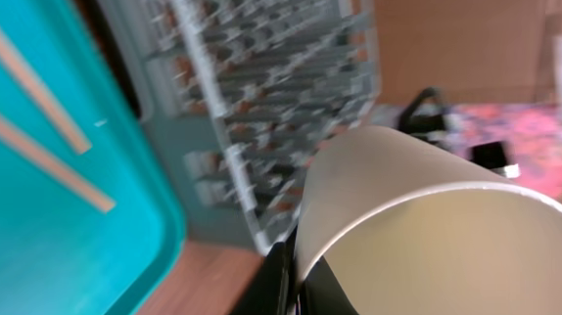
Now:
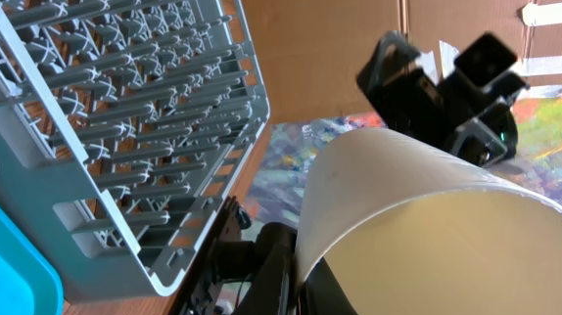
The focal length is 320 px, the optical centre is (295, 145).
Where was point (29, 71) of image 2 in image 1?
[185, 29]
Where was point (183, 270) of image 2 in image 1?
[280, 235]
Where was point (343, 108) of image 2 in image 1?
[456, 95]
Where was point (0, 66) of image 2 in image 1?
[155, 24]
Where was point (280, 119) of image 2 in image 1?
[382, 100]
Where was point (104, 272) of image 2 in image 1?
[215, 221]
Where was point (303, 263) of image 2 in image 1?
on the gripper
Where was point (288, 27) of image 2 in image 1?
[408, 1]
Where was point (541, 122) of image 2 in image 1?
out of view
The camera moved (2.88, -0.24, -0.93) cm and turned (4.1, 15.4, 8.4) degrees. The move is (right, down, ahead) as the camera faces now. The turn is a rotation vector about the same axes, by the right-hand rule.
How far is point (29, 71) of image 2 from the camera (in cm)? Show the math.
Same point in image 1: (185, 29)
Lens distortion: small
Corrected for the turn = (185, 29) rotated by (-4.1, -15.4, -8.4) degrees = (63, 65)
Parallax in x = 63 - 29 = 34 px
Pixels from centre = 63 - 295 = -232 px
Depth = (focal length × move right - pixels from centre × move ahead) / parallax = (320 × 2.88 - (-232) × (-0.93)) / 34 = (921.6 - 215.76) / 34 = 705.84 / 34 = 20.8 cm
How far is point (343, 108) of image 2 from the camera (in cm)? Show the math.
Same point in image 1: (456, 95)
Lens distortion: small
Corrected for the turn = (456, 95) rotated by (-4.1, -15.4, -8.4) degrees = (352, 107)
Parallax in x = 352 - 343 = 9 px, too small to triangulate
Estimated depth ≈ 96.1 cm
